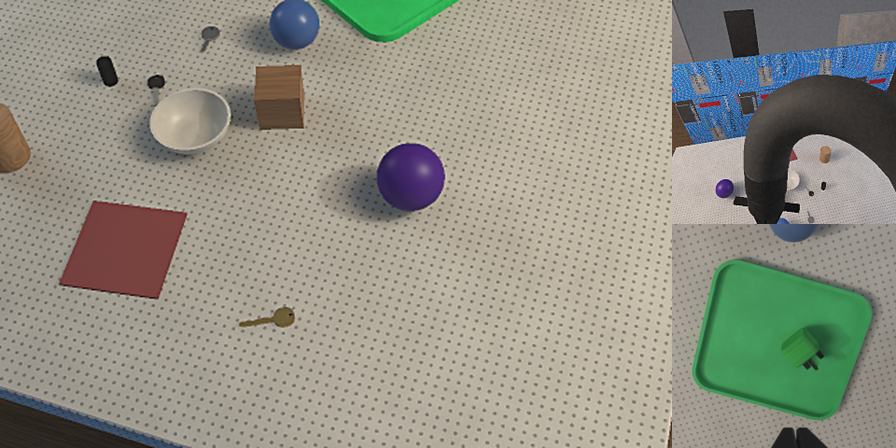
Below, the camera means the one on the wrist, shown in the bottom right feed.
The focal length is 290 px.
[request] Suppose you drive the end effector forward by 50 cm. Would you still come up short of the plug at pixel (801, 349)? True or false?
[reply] false
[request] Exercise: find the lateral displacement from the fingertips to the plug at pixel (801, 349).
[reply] 27 mm to the right
